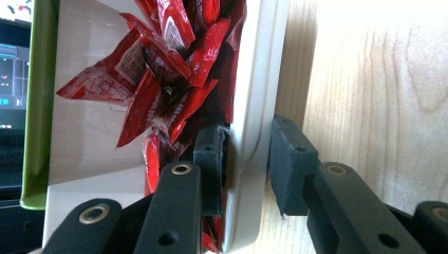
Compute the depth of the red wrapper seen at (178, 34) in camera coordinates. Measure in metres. 0.101 metres.
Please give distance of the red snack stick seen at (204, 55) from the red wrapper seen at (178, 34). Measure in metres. 0.017 metres.
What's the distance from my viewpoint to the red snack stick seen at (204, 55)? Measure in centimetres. 9.6 centimetres.
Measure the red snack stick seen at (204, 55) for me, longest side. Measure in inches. 1.1 inches.
